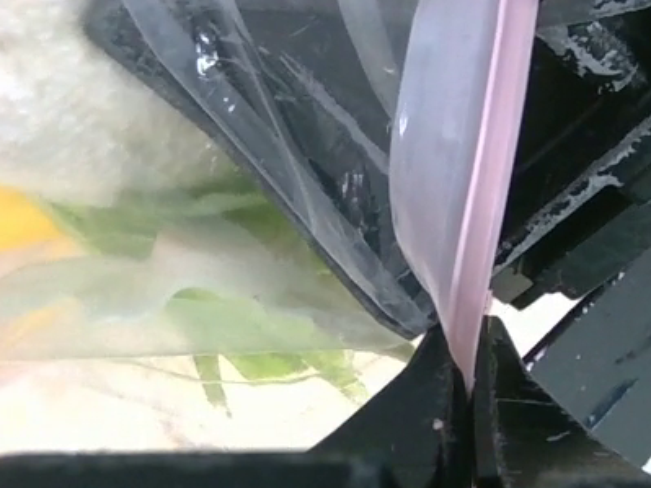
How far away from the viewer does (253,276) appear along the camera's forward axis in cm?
28.8

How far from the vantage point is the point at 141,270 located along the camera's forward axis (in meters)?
0.287

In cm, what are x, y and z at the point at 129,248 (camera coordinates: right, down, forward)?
(-7.2, 0.2, 28.6)

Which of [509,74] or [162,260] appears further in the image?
[162,260]

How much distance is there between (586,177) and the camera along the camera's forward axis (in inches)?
4.87

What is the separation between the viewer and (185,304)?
0.951ft

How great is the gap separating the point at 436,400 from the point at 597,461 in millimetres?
27

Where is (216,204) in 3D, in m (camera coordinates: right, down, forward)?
(-0.040, -0.015, 0.282)

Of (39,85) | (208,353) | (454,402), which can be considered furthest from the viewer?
(208,353)

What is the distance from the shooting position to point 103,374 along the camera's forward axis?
30.3 centimetres

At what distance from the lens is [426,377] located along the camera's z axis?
106 mm

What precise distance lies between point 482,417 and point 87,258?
8.81 inches

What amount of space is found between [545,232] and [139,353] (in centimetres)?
20.7

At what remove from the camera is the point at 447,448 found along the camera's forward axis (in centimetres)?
8.2

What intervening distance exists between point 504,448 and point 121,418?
0.255 m

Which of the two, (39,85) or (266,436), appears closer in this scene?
(39,85)

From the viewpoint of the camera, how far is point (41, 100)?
270 millimetres
